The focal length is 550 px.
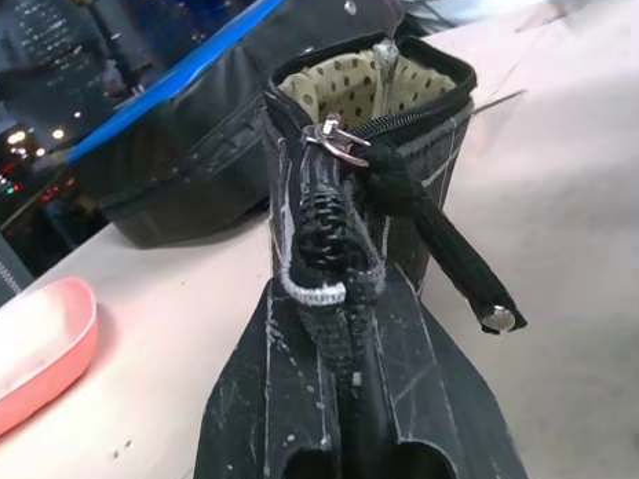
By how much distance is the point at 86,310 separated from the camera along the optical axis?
0.375 m

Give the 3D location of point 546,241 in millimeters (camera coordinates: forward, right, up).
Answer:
(253, 101, -1)

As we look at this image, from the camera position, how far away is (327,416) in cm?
6.0

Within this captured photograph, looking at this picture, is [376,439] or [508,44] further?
[508,44]

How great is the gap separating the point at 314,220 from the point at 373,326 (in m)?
0.017

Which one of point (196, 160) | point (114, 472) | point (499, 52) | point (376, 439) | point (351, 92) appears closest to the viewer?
point (376, 439)

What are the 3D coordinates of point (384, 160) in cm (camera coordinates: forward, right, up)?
(9.8, 1.1, 1.4)

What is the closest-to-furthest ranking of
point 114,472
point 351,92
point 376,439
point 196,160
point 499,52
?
1. point 376,439
2. point 351,92
3. point 114,472
4. point 196,160
5. point 499,52

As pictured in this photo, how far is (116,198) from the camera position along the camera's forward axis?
470 mm

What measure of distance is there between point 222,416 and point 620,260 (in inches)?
8.04

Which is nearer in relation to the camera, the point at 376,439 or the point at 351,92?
the point at 376,439

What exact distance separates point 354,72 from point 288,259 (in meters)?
0.113

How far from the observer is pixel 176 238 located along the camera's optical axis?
46.6cm

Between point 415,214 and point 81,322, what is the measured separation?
0.336 meters

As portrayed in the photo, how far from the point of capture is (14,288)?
2.506ft

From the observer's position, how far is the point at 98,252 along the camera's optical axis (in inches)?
21.66

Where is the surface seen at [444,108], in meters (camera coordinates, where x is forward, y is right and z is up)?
(0.120, 0.026, 0.028)

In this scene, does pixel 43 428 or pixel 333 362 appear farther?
pixel 43 428

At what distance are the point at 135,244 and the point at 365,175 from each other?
45.9cm

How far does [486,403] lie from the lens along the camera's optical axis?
63mm

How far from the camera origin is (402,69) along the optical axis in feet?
0.563

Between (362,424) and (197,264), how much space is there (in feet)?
1.161

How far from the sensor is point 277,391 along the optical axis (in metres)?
0.063
